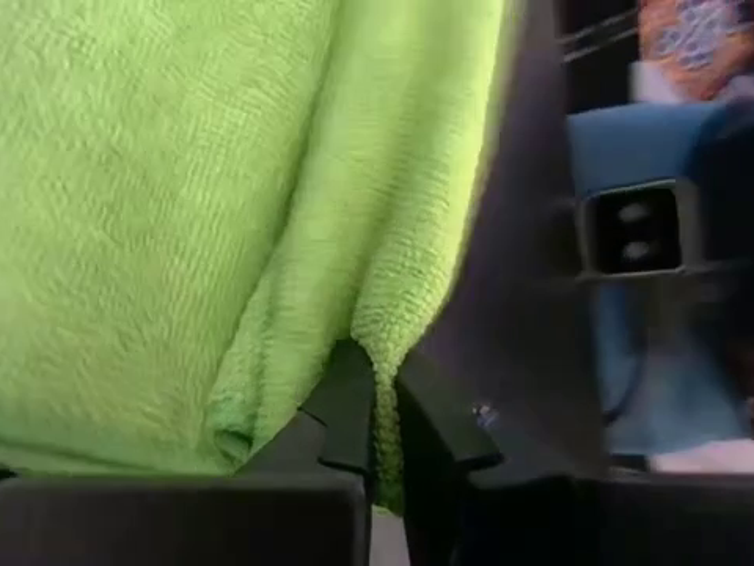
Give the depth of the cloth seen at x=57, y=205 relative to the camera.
approx. 10.0 centimeters
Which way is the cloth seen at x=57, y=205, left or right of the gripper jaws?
left
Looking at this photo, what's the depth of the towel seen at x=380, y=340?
approx. 9.7 centimeters
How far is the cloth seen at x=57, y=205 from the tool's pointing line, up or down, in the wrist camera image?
up: 3.6 centimeters
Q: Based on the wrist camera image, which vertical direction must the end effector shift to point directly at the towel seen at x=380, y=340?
up
